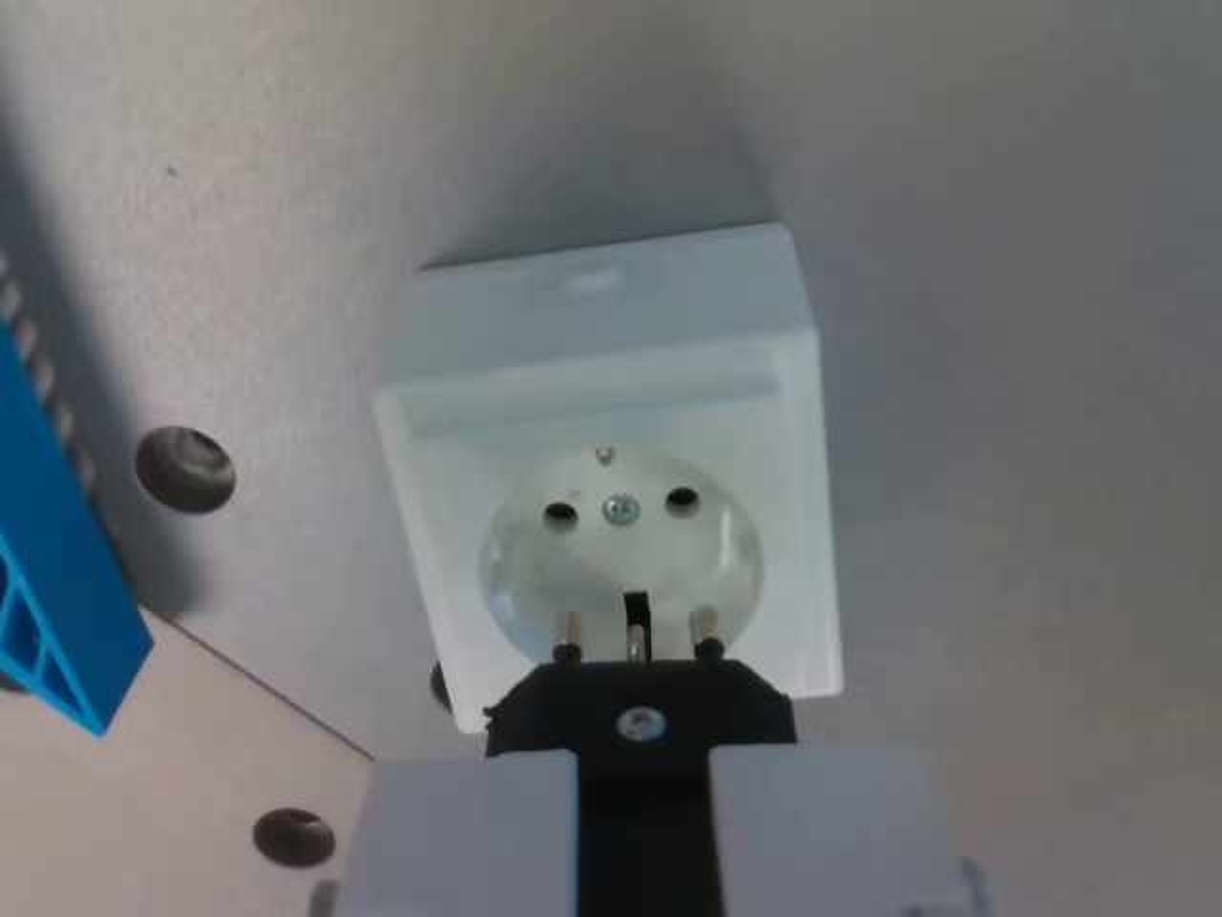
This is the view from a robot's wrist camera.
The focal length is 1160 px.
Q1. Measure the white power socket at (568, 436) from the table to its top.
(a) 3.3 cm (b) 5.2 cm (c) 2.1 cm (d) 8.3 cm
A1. b

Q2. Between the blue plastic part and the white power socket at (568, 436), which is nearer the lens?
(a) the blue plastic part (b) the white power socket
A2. b

